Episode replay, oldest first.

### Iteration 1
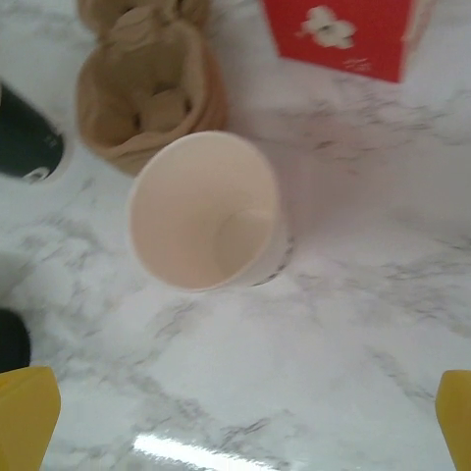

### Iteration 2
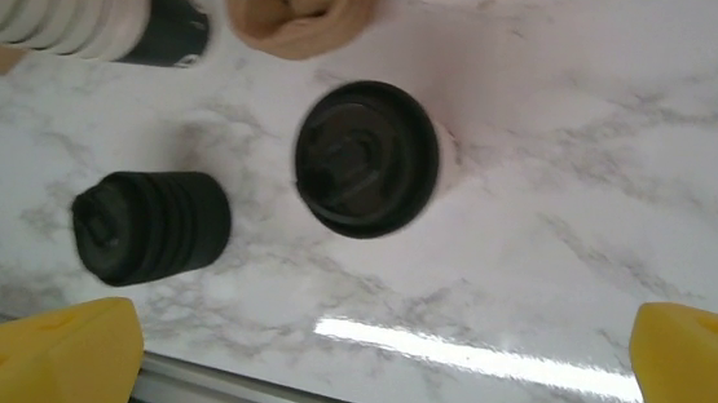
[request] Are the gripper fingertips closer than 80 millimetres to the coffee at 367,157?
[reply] no
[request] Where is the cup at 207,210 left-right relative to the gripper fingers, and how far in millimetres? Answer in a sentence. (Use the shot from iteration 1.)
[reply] The side offset from the fingertips to the cup at 207,210 works out to 31 millimetres to the left.
